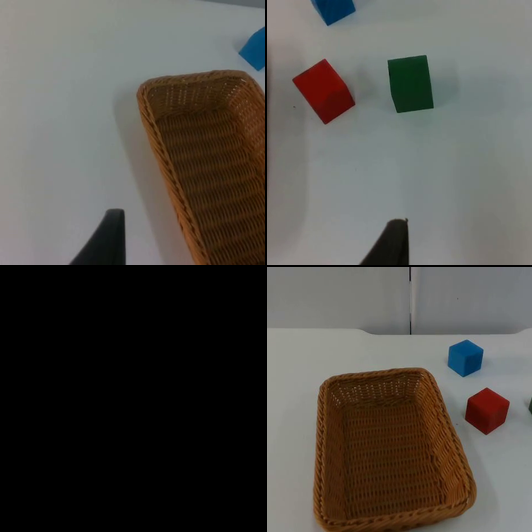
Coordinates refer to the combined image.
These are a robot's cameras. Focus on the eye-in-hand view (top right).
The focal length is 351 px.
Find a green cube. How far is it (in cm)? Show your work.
Position in the image: (409, 82)
Edges: (406, 57), (413, 110)
Apparent size = √((413 - 406)² + (110 - 57)²) = 53 px
Actual size ≈ 6.8 cm
Distance = focal length × actual size / apparent size = 351 × 6.8 / 53 = 45.0 cm
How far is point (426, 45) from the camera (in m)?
0.500
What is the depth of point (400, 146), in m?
0.444
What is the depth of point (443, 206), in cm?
41.2
